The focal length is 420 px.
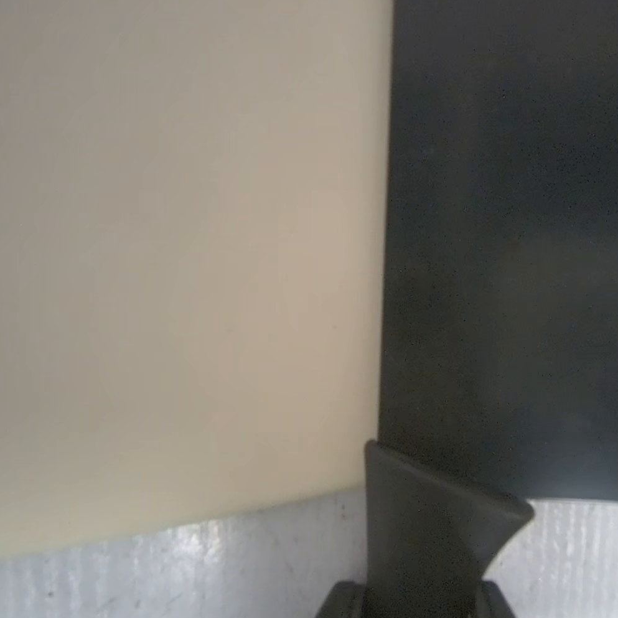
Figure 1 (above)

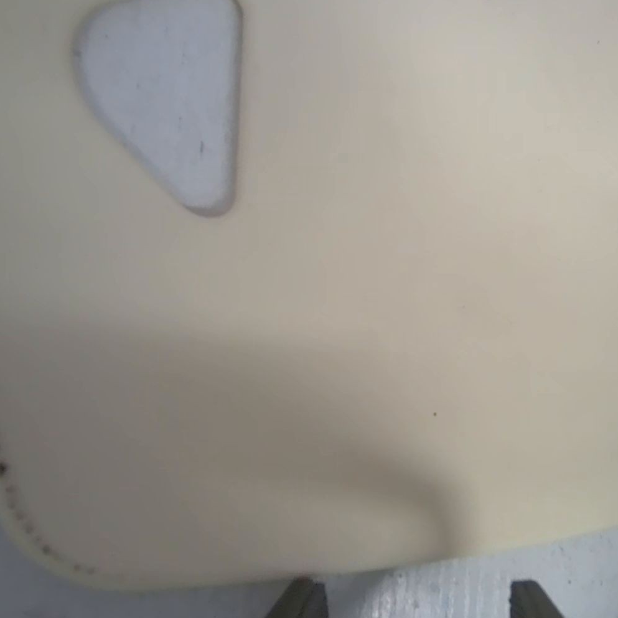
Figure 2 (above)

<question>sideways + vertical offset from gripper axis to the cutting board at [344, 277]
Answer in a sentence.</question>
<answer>To center the cutting board at [344, 277] on the tool axis, the gripper moves 0.6 cm to the left and 5.3 cm up.</answer>
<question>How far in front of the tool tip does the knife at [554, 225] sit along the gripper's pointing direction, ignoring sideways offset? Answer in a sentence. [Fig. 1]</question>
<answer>In the gripper's forward direction, the gap from the tips to the knife at [554, 225] measures 2.6 cm.</answer>
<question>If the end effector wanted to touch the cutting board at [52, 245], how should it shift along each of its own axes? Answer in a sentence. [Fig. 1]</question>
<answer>Relative to the gripper's fingertips, the cutting board at [52, 245] is positioned 5.9 cm to the left, 6.6 cm up and 1.4 cm forward.</answer>
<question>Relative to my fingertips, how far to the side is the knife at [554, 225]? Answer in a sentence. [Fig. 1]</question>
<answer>To line the gripper up with the knife at [554, 225], it needs to move 3.9 cm to the right.</answer>
